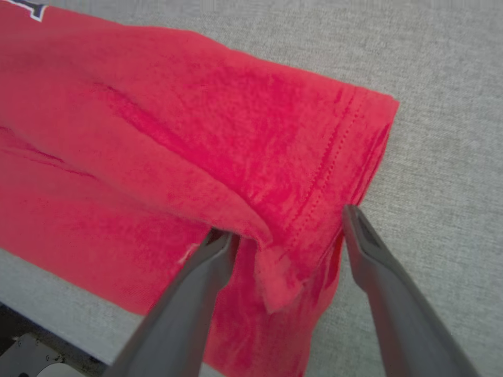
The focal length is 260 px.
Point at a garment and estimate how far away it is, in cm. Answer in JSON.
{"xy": [140, 137], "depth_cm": 13.0}
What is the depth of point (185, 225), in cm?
12.6
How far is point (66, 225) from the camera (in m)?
0.138
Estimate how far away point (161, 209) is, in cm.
12.3
